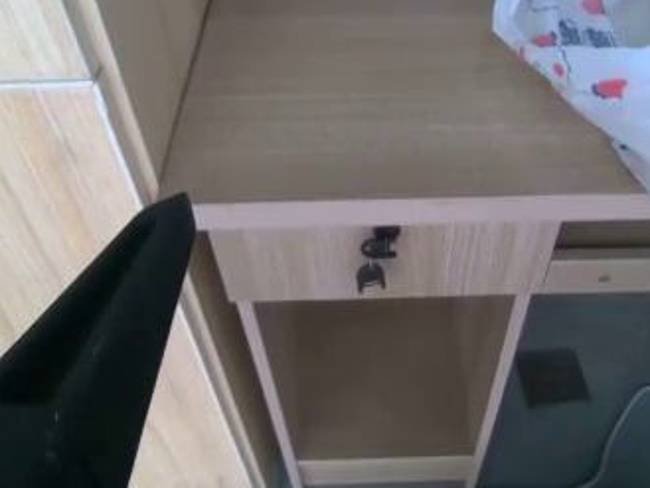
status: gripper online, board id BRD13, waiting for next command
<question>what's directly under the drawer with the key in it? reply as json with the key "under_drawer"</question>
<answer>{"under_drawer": "an empty open compartment"}</answer>
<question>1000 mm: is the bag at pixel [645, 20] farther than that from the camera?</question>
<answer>no</answer>
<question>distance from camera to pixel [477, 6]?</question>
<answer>651 mm</answer>
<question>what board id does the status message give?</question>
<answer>the board id is BRD13.</answer>
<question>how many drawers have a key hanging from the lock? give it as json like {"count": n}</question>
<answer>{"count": 1}</answer>
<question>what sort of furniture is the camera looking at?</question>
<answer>it's looking at a light wood-look desk.</answer>
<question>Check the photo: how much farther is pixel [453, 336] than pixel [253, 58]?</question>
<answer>437 mm</answer>
